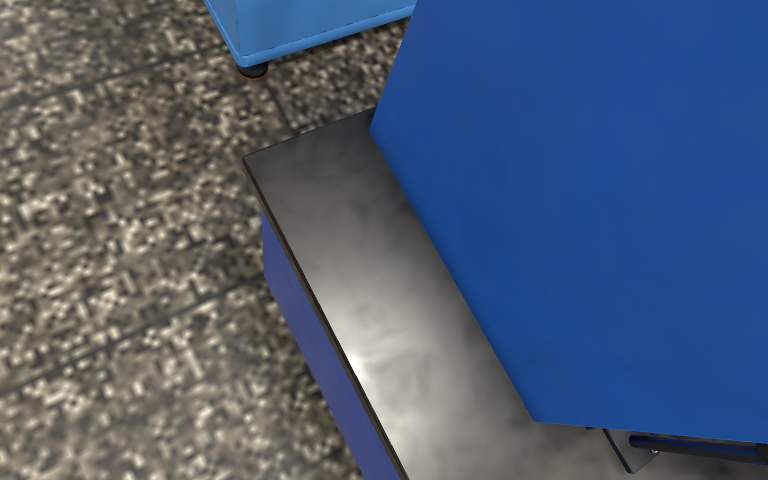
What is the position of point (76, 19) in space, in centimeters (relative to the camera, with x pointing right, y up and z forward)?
(-92.1, 66.0, 150.2)

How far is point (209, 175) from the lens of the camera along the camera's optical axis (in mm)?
1450

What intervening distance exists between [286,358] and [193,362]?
0.774ft

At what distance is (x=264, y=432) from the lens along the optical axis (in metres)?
1.284

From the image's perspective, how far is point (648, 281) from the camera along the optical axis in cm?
35.5

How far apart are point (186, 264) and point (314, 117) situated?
1.945 ft

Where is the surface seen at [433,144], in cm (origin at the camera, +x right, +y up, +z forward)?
(5.3, 10.3, 54.1)

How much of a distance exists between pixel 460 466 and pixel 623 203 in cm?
37.6

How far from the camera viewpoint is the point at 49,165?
4.468 ft

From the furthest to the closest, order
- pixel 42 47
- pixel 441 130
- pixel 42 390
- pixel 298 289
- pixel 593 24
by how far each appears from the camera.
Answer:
pixel 42 47
pixel 42 390
pixel 298 289
pixel 441 130
pixel 593 24

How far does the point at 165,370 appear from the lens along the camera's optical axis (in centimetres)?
127.6

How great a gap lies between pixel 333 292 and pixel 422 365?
5.44 inches

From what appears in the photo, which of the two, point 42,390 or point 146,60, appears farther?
point 146,60

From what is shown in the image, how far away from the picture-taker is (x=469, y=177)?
0.505 m

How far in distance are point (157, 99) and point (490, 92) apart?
1338 mm

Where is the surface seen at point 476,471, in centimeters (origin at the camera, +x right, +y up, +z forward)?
(10.7, -26.8, 58.0)

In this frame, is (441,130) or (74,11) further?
(74,11)

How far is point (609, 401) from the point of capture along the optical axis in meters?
0.457

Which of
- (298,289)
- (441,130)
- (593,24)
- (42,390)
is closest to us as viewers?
(593,24)

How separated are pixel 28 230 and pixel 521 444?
1.323 metres

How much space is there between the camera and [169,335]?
1302 millimetres

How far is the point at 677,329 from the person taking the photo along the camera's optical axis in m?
0.351

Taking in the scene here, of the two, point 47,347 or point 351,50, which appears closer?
point 47,347
